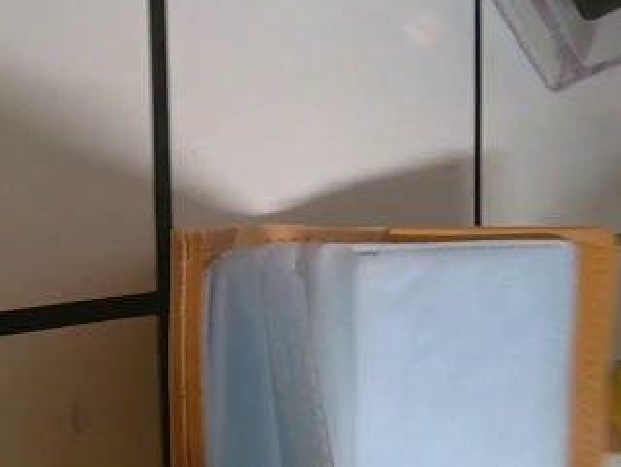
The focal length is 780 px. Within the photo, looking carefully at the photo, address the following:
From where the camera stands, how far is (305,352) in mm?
140

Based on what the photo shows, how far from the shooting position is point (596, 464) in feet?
0.599

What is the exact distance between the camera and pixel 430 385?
15.9 centimetres

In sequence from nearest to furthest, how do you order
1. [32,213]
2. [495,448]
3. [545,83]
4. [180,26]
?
1. [32,213]
2. [180,26]
3. [495,448]
4. [545,83]

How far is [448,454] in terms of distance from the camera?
0.532 feet

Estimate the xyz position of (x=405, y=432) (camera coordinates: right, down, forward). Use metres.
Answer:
(0.018, 0.039, 0.156)

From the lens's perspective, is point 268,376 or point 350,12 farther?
point 350,12

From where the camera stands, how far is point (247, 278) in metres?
0.135

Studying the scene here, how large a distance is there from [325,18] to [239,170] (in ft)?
0.131

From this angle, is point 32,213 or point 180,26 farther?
point 180,26

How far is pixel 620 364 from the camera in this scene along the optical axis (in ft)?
0.709

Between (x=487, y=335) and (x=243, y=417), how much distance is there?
60mm

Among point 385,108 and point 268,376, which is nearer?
point 268,376

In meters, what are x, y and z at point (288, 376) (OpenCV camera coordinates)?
(-0.004, 0.025, 0.136)

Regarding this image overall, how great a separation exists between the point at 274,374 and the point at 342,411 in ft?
0.065

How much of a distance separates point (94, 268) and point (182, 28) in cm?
4.6

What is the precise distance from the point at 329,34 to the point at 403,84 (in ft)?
0.086

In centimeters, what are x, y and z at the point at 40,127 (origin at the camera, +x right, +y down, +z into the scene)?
(-4.3, -1.7, 11.8)

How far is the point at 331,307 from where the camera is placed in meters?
0.146

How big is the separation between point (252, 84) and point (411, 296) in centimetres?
5.1

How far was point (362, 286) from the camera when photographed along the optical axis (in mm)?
149

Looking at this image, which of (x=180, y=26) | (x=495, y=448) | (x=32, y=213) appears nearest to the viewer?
(x=32, y=213)

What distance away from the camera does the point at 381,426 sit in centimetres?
15.3
